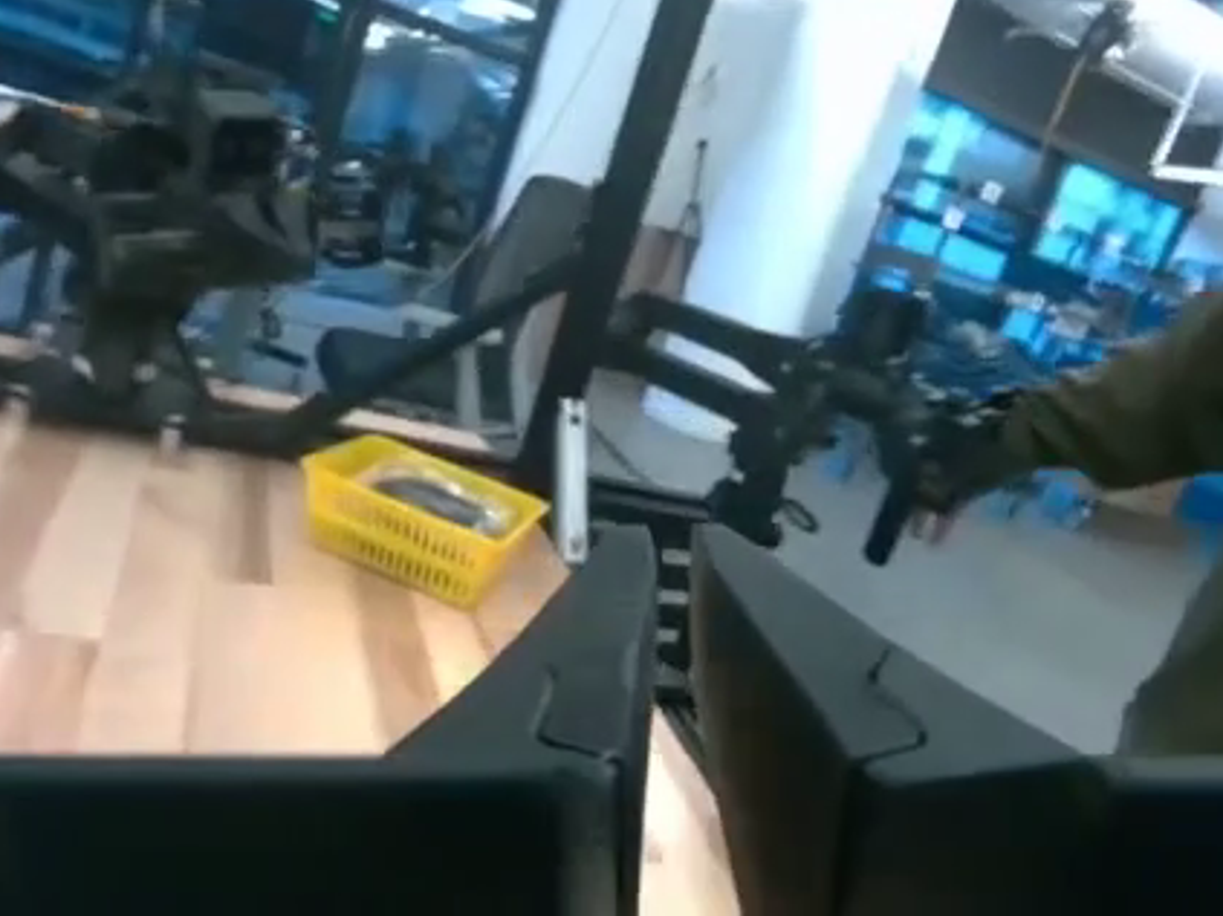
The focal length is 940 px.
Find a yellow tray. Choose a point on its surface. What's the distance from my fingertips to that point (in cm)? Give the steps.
Where the fingertips would meet: at (685, 569), depth ≈ 11.0 cm
Yellow tray: at (377, 530), depth ≈ 66.4 cm
Forward = object depth − fingertip depth = 66.4 − 11.0 = 55.4 cm
Right of the fingertips ≈ -16.7 cm
Down from the fingertips ≈ 6.9 cm
Total distance = √(forward² + right² + down²) = √(55.4² + (-16.7)² + 6.9²) = 58.3 cm
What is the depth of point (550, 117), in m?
3.948
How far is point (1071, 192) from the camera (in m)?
4.701
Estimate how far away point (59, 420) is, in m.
0.753
